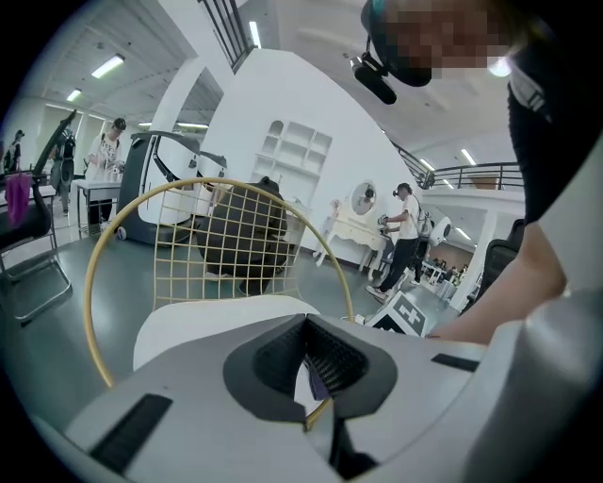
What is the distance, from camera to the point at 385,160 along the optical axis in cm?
212.0

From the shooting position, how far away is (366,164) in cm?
209.3

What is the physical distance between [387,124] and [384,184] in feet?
17.248

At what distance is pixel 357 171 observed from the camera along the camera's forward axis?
82.89 inches

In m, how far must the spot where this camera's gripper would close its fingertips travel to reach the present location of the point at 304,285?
1.414

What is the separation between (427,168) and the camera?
3.662 metres

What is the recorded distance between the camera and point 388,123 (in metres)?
4.503

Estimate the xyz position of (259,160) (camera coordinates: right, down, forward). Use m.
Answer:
(-0.659, -1.226, 1.887)

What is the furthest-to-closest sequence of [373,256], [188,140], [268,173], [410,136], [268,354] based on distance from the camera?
[410,136] → [373,256] → [268,173] → [188,140] → [268,354]

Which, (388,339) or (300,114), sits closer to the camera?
(388,339)

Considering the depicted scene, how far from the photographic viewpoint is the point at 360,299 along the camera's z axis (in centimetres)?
154.8

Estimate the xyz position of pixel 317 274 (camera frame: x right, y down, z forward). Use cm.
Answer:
(17.7, 40.3, 180.1)

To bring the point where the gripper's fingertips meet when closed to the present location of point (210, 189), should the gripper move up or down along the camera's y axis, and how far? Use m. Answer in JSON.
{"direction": "up", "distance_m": 0.740}

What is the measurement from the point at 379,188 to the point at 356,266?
144.8 centimetres

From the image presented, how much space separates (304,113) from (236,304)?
2.602 m

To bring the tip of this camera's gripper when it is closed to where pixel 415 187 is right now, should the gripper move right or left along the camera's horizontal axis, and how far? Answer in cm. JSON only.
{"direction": "right", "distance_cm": 222.6}

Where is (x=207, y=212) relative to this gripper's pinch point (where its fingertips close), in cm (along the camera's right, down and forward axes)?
(-123.4, -44.7, 148.5)

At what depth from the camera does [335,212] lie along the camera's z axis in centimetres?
223.5

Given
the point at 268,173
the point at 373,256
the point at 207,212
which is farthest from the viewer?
the point at 373,256

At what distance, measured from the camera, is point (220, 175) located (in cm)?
171.1

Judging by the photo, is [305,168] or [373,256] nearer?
[305,168]

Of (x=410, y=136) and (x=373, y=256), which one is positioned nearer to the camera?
(x=373, y=256)

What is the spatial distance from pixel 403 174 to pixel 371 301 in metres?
2.360

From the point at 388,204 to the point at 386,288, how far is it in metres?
1.516

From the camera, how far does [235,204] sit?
872mm

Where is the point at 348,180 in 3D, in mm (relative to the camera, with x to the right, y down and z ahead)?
(704, -1012, 2126)

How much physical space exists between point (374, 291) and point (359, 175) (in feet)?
5.921
